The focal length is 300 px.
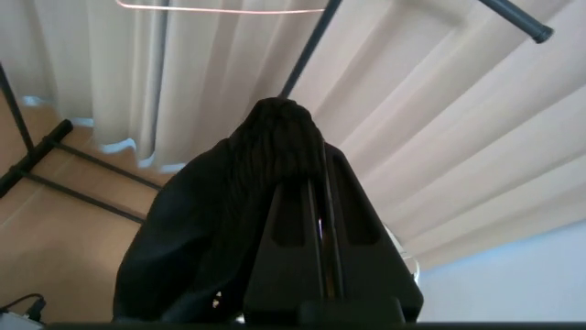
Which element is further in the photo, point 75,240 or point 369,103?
point 75,240

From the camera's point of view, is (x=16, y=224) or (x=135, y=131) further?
(x=135, y=131)

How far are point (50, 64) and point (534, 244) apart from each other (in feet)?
6.081

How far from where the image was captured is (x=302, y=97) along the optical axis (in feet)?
3.015

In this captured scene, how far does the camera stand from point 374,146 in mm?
996

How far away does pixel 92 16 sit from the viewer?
836 millimetres

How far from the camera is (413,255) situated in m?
1.423

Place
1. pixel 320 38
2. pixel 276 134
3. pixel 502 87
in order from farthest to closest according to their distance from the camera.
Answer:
1. pixel 502 87
2. pixel 320 38
3. pixel 276 134

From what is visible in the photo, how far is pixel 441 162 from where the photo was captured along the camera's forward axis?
0.958m

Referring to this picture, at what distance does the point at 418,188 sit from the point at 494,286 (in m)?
0.484

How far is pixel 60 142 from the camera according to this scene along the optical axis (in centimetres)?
125.0

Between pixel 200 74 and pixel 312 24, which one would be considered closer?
pixel 312 24

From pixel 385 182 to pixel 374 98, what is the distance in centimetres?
39.6

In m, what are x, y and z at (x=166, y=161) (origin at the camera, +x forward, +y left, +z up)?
(1.338, 0.564, 0.018)

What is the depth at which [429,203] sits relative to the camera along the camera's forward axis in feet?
3.704

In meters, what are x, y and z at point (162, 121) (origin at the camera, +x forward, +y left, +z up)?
(1.103, 0.479, 0.164)

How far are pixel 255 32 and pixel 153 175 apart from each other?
0.876m

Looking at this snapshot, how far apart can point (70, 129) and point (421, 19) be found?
1.429m

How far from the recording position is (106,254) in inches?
43.54

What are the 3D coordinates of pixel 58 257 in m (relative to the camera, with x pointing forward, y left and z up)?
(1.038, 0.826, -0.323)

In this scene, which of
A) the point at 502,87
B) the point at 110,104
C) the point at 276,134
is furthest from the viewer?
the point at 110,104

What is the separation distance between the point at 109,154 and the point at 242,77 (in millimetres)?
807

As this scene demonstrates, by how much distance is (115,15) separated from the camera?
0.853m
